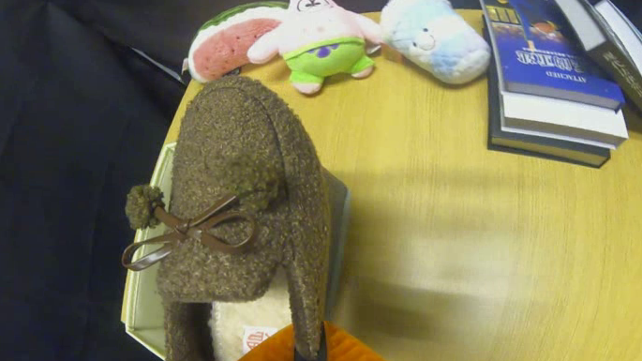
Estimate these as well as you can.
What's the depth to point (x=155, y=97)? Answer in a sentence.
Along the camera's viewing axis, point (x=155, y=97) is 97.5 centimetres out.
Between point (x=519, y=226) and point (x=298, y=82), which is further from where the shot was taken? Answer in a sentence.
Between point (x=519, y=226) and point (x=298, y=82), the one that lies farther from the camera is point (x=298, y=82).
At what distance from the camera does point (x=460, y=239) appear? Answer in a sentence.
The z-distance from the camera to point (x=460, y=239) is 33.9 centimetres.
